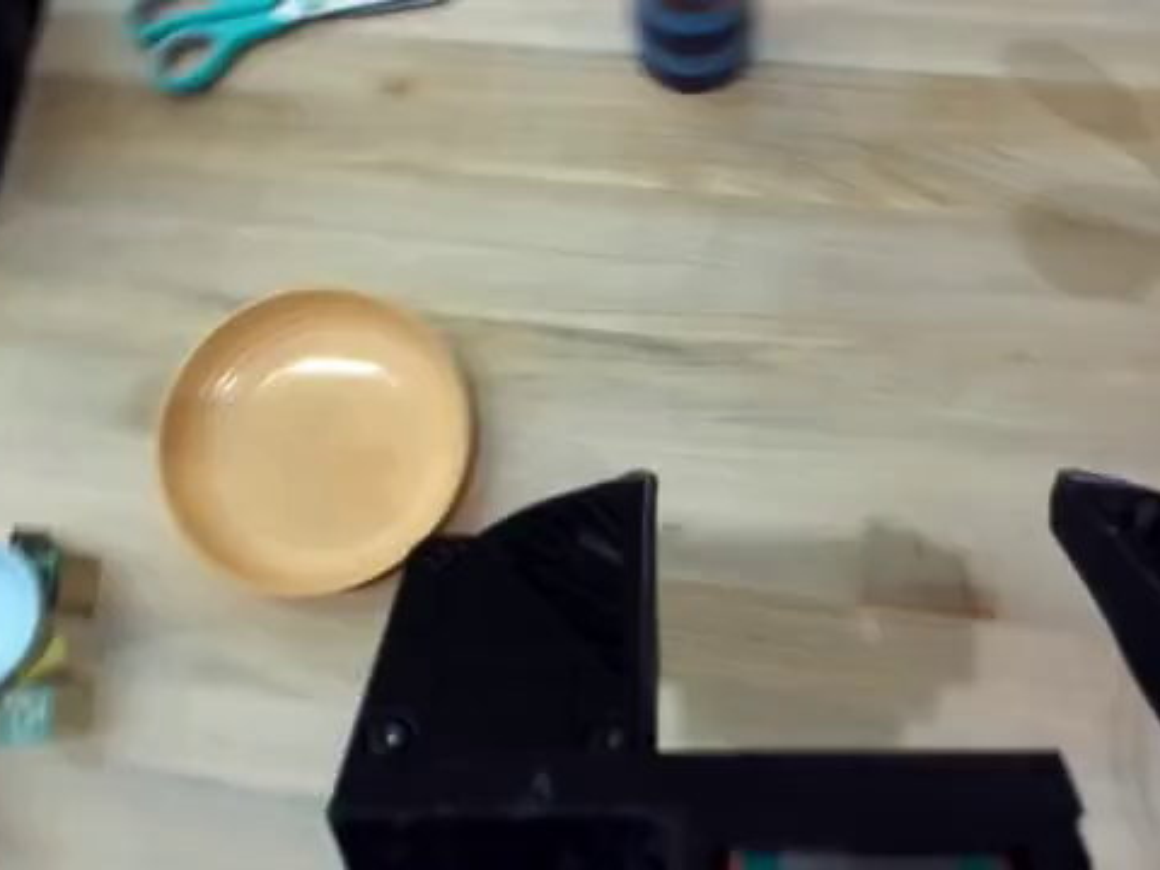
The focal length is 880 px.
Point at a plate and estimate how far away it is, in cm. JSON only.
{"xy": [315, 431], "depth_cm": 51.8}
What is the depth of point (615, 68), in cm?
56.4
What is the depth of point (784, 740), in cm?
46.2
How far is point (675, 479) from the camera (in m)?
0.498
